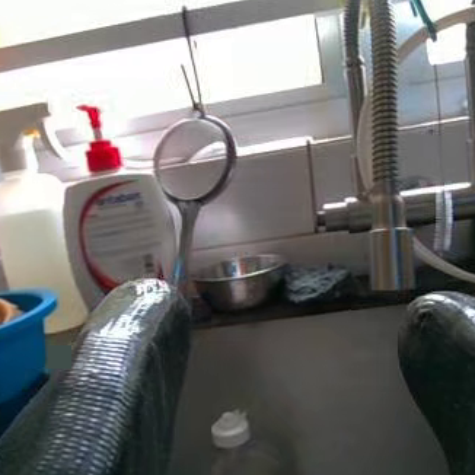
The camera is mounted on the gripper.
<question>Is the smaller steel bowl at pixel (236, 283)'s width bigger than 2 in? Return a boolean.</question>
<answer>True</answer>
